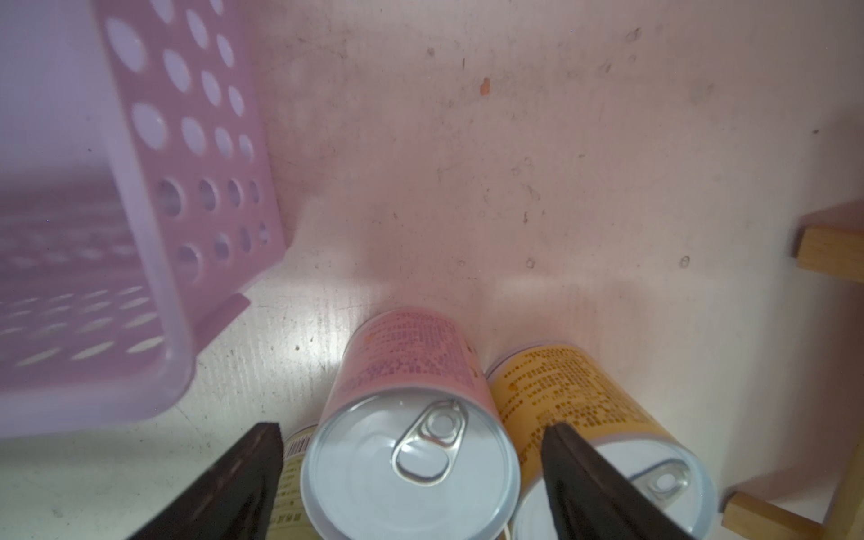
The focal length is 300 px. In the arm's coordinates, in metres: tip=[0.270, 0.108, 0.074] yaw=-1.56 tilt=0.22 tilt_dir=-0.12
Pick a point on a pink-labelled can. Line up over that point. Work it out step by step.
Pink-labelled can: pixel (410, 370)
Going straight down, the gripper lands at: (420, 425)
Error right in the picture ~ -0.003 m
Error up in the picture ~ 0.015 m
Picture right, in the arm's axes = (cos(yaw), sin(yaw)) = (cos(-1.56), sin(-1.56)) = (0.011, -1.000)
Picture up, in the arm's axes = (-sin(yaw), cos(yaw)) = (1.000, 0.011)
Move = error right * picture right + error up * picture up = -0.003 * (0.011, -1.000) + 0.015 * (1.000, 0.011) = (0.015, 0.003) m
New position = tip + move = (0.270, 0.108) + (0.015, 0.003) = (0.285, 0.111) m
Length of the move = sqrt(0.015**2 + 0.003**2) = 0.015 m
Already lined up (within 0.02 m)? 0.015 < 0.02, so yes
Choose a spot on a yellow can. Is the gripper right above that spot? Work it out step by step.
Yellow can: pixel (570, 388)
Going straight down, the gripper lands at: (420, 425)
Error right in the picture ~ 0.066 m
Error up in the picture ~ -0.006 m (measured parallel to the ground, though from here the point appears above the landing spot)
Picture right, in the arm's axes = (cos(yaw), sin(yaw)) = (cos(-1.56), sin(-1.56)) = (0.011, -1.000)
Picture up, in the arm's axes = (-sin(yaw), cos(yaw)) = (1.000, 0.011)
Move = error right * picture right + error up * picture up = 0.066 * (0.011, -1.000) + (-0.006) * (1.000, 0.011) = (-0.005, -0.066) m
New position = tip + move = (0.270, 0.108) + (-0.005, -0.066) = (0.265, 0.042) m
Length of the move = sqrt((-0.005)**2 + (-0.066)**2) = 0.066 m
Lined up (within 0.02 m)? 0.066 >= 0.02, so no
